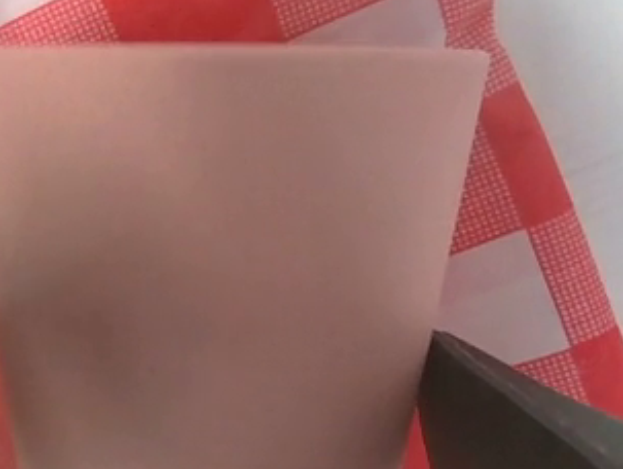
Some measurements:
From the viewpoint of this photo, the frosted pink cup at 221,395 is 11 centimeters away.
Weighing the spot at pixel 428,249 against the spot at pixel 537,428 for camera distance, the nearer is the spot at pixel 537,428.
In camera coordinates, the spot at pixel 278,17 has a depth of 17 centimeters.
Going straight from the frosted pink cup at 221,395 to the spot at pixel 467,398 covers 4 centimeters.
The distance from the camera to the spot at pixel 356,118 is 11 centimeters.
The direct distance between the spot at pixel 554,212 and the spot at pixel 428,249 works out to 7 centimeters.
